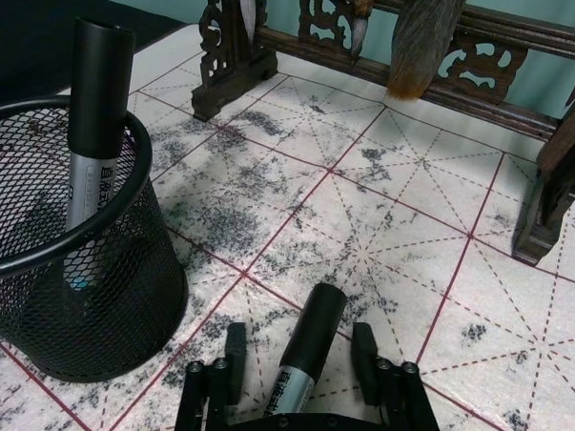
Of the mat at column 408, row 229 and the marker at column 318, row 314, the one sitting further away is the mat.
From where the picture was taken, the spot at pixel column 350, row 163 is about 27.2 cm away.
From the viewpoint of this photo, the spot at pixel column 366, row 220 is 23.6 cm away.
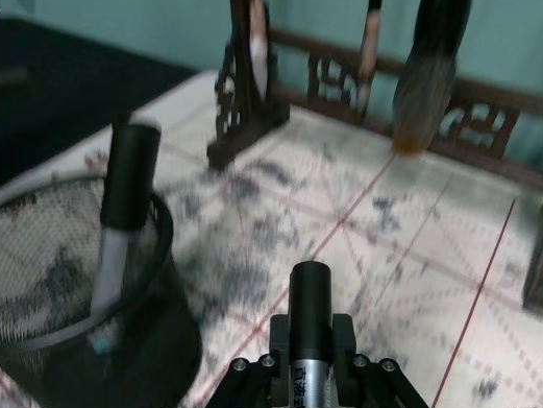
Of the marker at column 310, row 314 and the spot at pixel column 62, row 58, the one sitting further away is the spot at pixel column 62, row 58.
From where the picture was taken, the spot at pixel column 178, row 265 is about 27.5 cm away.
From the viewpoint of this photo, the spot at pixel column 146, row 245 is 18.3 cm away.
